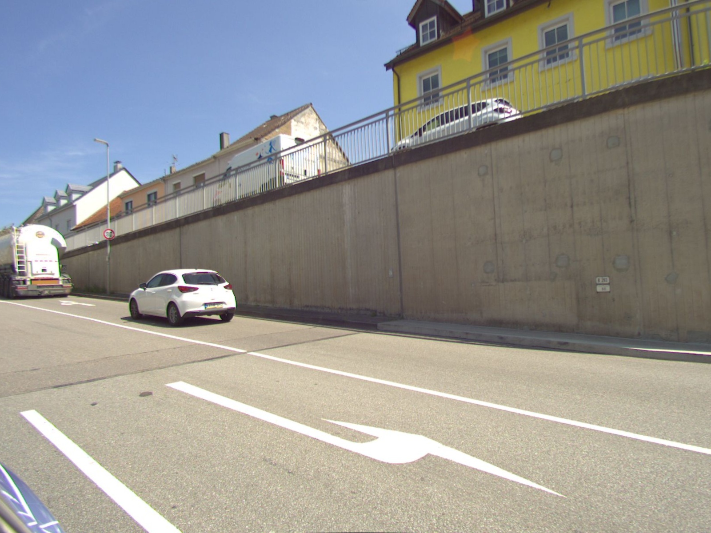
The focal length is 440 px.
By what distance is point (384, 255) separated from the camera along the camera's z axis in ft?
38.5

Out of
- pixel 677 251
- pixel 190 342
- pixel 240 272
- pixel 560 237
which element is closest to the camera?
pixel 677 251

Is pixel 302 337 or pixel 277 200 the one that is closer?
pixel 302 337

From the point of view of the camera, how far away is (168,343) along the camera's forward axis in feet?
32.1

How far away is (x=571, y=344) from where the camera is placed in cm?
820

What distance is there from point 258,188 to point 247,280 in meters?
3.46

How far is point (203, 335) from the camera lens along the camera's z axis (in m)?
11.0

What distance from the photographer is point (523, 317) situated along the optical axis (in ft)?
30.4

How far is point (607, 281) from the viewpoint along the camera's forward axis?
27.1 ft

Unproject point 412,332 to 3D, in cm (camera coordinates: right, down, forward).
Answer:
(130, 145, 1010)

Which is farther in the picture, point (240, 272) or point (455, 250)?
point (240, 272)

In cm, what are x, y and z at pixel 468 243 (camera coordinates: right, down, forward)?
(260, -52, 1011)

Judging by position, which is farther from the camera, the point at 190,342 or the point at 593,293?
the point at 190,342

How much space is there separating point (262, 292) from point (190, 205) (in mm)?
22138

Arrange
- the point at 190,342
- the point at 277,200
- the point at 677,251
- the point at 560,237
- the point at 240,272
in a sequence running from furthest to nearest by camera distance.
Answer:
the point at 240,272, the point at 277,200, the point at 190,342, the point at 560,237, the point at 677,251

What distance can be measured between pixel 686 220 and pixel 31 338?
558 inches

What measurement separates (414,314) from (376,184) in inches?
141

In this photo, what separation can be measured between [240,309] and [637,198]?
30.0 ft

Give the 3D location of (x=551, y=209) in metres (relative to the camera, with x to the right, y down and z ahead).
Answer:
(3.99, -1.13, 8.94)

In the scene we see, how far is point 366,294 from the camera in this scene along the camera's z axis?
1213cm

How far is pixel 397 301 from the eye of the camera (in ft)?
37.4

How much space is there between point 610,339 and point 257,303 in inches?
430

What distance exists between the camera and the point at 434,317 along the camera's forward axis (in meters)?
10.7
